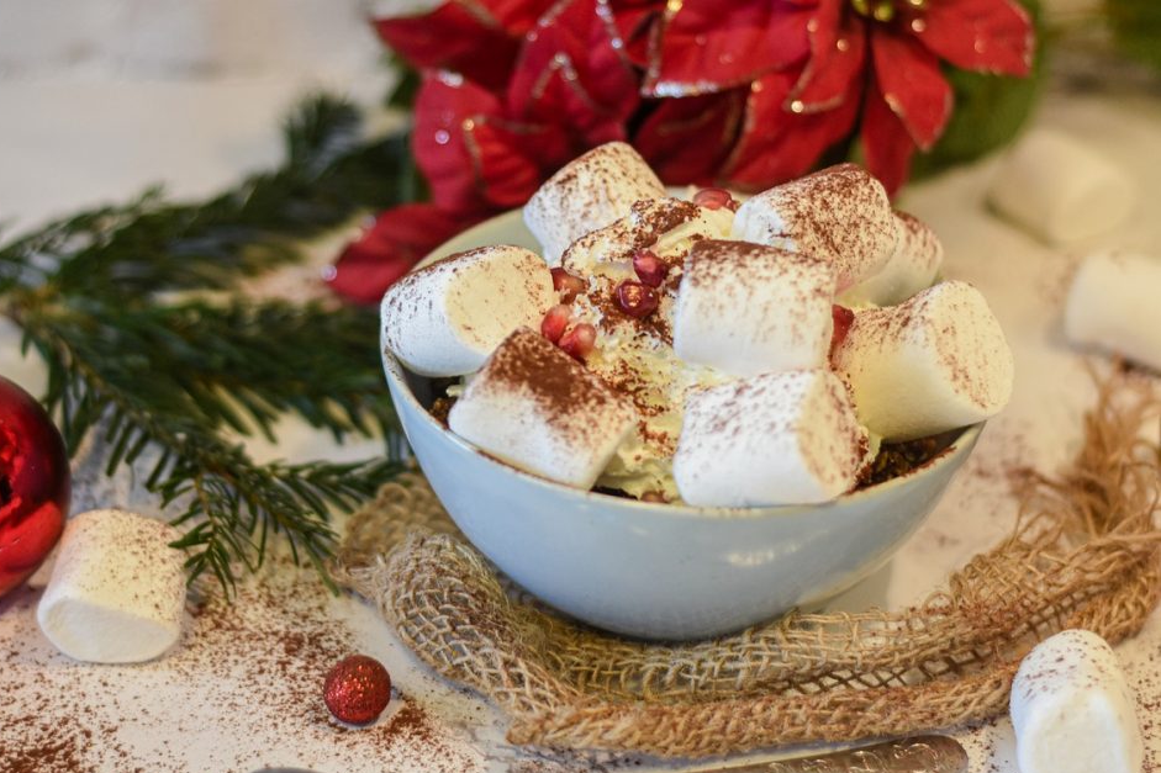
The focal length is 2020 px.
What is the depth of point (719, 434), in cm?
38.7
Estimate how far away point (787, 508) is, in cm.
38.6
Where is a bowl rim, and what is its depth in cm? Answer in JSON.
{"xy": [674, 509], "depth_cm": 38.8}
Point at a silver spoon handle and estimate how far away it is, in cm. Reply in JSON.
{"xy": [853, 763], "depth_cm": 40.7}
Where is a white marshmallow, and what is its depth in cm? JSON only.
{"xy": [770, 443], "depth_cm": 37.7}
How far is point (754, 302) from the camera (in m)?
0.395
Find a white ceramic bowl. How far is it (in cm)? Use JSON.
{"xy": [658, 539], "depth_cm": 39.3}
